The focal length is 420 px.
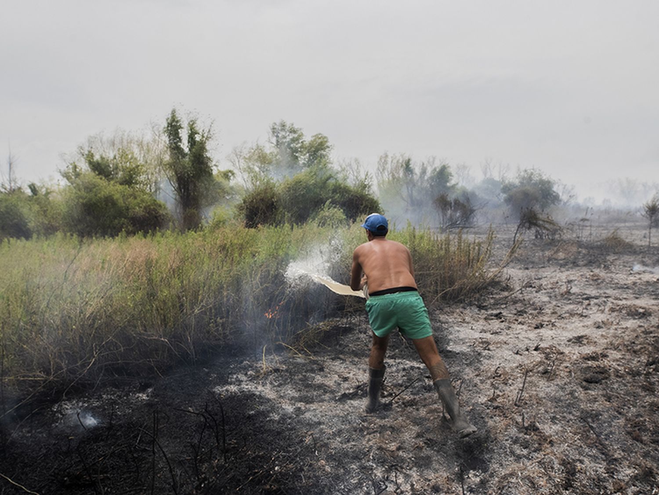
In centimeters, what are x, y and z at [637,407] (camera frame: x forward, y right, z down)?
(363, 266, 138)

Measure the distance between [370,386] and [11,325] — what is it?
3367mm

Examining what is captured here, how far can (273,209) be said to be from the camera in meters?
12.0

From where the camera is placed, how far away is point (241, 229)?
7.51m

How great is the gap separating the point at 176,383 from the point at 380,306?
228 centimetres

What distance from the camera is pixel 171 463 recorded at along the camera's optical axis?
113 inches

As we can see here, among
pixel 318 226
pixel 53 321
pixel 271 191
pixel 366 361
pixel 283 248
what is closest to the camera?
pixel 53 321

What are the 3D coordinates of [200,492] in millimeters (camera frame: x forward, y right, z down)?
(2607, -800, 1518)

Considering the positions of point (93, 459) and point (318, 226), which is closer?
point (93, 459)

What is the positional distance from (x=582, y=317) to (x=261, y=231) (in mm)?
5670

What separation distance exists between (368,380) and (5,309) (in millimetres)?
3528

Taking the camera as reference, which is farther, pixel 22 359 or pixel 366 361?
pixel 366 361

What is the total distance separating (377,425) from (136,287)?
308 centimetres

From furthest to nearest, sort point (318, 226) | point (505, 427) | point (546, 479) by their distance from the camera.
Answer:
1. point (318, 226)
2. point (505, 427)
3. point (546, 479)

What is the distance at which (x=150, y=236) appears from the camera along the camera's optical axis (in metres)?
9.16

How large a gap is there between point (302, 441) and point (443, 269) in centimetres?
542

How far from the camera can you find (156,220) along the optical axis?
1320cm

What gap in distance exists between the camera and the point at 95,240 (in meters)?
8.41

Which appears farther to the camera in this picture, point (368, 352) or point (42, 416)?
point (368, 352)

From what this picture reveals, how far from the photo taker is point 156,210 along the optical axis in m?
13.2

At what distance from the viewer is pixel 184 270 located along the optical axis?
5062mm

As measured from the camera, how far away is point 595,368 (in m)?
4.35

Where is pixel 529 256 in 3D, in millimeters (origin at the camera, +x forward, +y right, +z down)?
(13758, 6536, 302)
